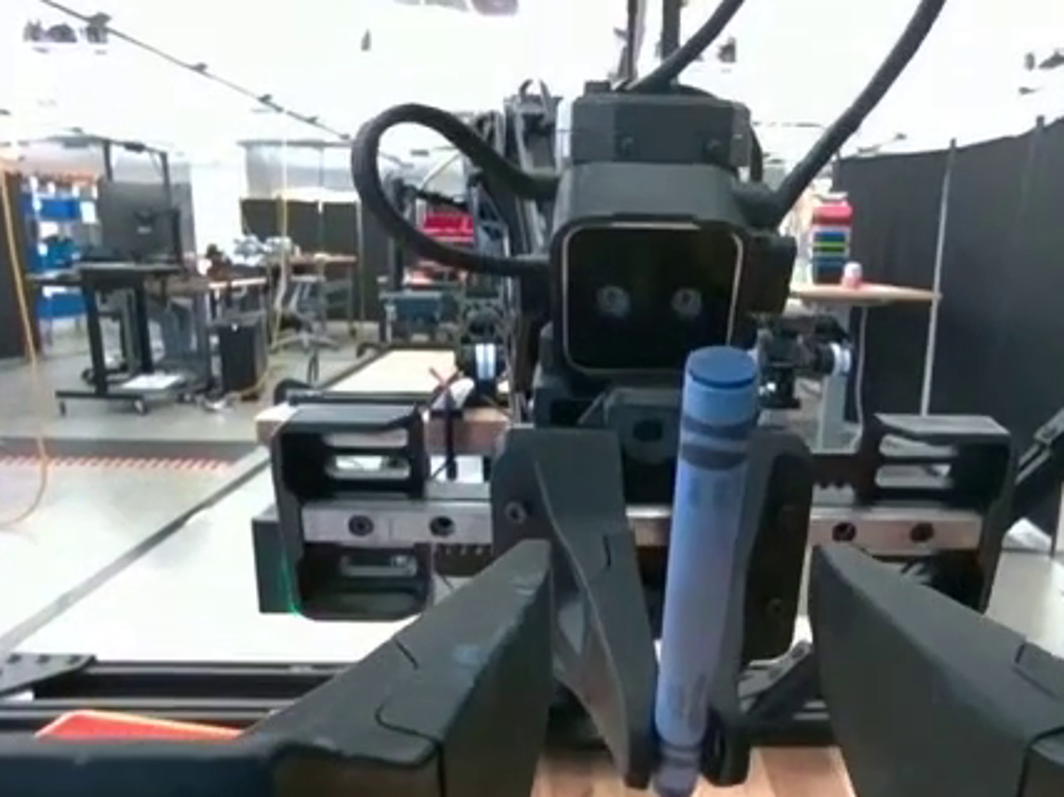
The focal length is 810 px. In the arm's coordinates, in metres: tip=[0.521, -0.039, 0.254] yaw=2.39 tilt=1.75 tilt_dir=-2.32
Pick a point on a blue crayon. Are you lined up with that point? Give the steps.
Blue crayon: at (721, 369)
Spot straight below the gripper: (692, 583)
Offset right in the image: about 0.002 m
Offset up in the image: about -0.005 m, ignoring height (the point only appears above the landing spot because of the viewpoint)
Image right, in the arm's axes = (cos(yaw), sin(yaw)) = (cos(2.39), sin(2.39)) = (-0.731, 0.683)
Image up, in the arm's axes = (-sin(yaw), cos(yaw)) = (-0.683, -0.731)
Move = offset right * image right + offset up * image up = 0.002 * (-0.731, 0.683) + (-0.005) * (-0.683, -0.731) = (0.002, 0.005) m
Goal = tip + move = (0.521, -0.039) + (0.002, 0.005) = (0.523, -0.034) m
Distance to move = sqrt(0.002^2 + 0.005^2) = 0.005 m
Lined up (within 0.02 m)? 0.005 < 0.02, so yes
